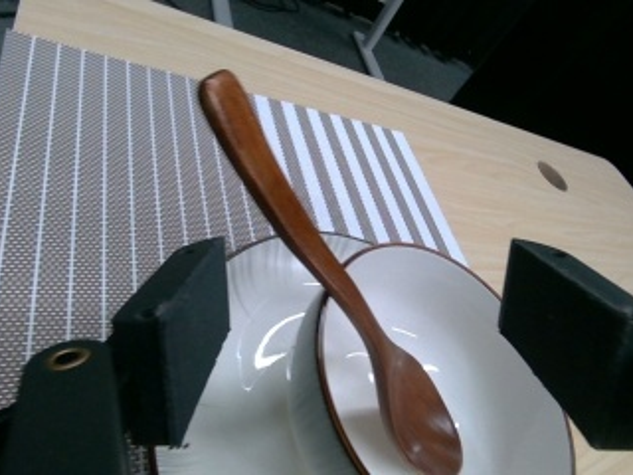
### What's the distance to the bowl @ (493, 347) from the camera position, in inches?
7.8

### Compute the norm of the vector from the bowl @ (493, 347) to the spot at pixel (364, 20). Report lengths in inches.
101.0

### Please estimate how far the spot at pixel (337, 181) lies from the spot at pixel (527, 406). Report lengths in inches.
7.6

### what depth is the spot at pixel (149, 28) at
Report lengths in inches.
12.6

